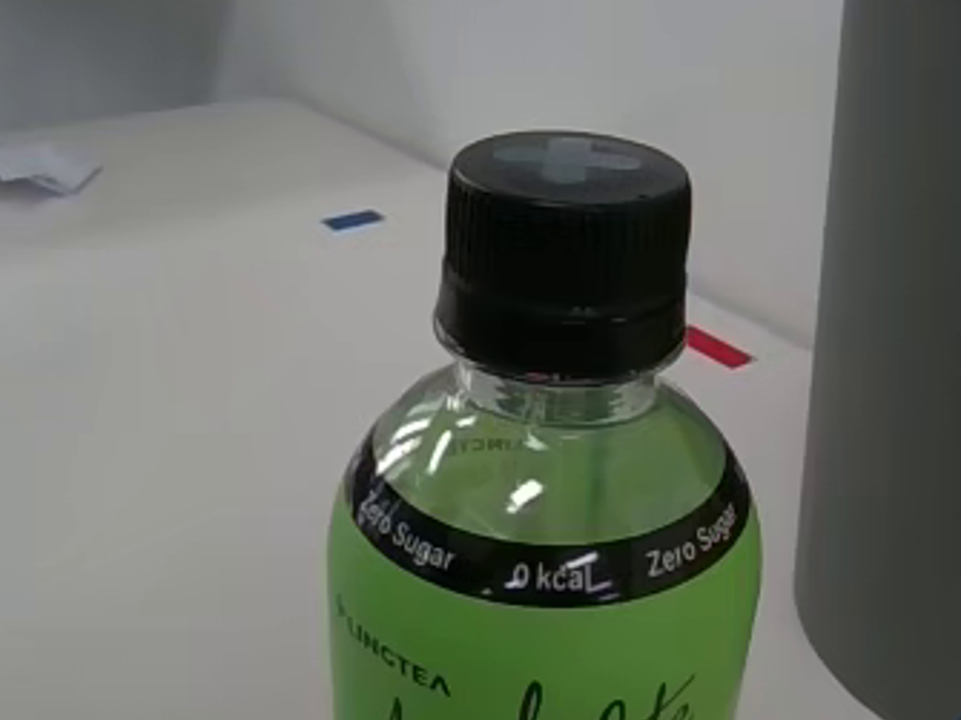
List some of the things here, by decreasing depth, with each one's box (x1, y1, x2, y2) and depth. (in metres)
1. blue tape piece: [321, 209, 384, 232], 0.683 m
2. red tape piece: [686, 324, 754, 370], 0.567 m

